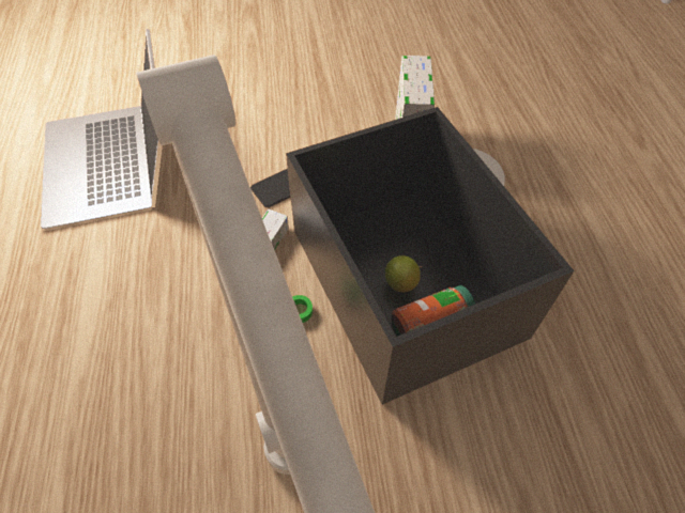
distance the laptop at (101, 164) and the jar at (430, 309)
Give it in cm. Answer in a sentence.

The real-world distance between the laptop at (101, 164) and the jar at (430, 309) is approximately 79.8 centimetres.

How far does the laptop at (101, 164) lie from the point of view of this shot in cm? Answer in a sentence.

The photo places the laptop at (101, 164) at a depth of 120.7 centimetres.

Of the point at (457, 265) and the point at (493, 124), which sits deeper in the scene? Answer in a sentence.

Of the point at (457, 265) and the point at (493, 124), the one sitting further away is the point at (493, 124).

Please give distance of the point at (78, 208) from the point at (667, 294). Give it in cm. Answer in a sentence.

The point at (78, 208) and the point at (667, 294) are 118.0 centimetres apart.

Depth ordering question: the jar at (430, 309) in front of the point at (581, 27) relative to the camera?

yep

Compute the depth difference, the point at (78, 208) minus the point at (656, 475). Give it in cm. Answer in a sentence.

The distance from the camera to the point at (78, 208) exceeds that to the point at (656, 475) by 28.5 centimetres.

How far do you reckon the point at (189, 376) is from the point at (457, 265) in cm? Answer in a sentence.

Measured in 3D, the distance from the point at (189, 376) to the point at (457, 265) is 53.8 centimetres.

